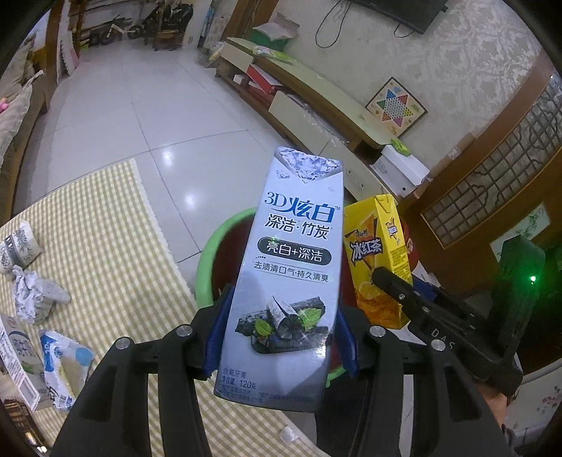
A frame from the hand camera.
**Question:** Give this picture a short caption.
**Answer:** Gripper holding a toothpaste box indoors

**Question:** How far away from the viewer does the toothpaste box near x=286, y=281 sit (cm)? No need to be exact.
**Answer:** 10

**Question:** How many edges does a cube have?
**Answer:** Twelve

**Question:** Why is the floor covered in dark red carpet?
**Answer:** It isn't; it has pale tiles.

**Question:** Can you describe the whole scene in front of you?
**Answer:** Your black gripper is holding a white and blue box with Chinese writing above a green-rimmed container. A checked surface with several small packages is on the left, and someone's hand is at the lower right. Behind them are a pale tiled floor and a long, low cabinet against a patterned wall.

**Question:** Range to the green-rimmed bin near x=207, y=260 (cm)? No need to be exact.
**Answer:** 21

